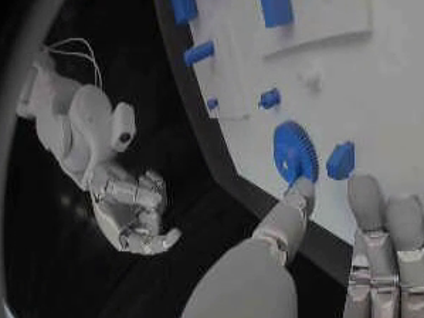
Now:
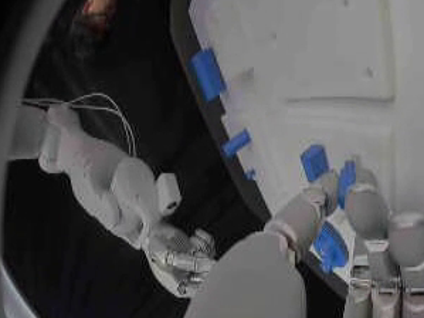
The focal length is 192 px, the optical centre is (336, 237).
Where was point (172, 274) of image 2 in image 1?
[114, 217]
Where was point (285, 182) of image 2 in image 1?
[248, 98]
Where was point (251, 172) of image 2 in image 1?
[213, 103]
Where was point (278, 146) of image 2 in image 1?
[243, 48]
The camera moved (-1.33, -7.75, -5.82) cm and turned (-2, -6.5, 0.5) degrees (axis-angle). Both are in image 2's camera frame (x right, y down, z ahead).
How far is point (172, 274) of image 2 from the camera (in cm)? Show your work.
In image 1: (114, 217)
Lens distortion: too large to triangulate
Depth ≈ 24.7 cm
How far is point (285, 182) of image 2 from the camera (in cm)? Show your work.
In image 1: (248, 98)
Lens distortion: too large to triangulate
Depth ≈ 25.5 cm
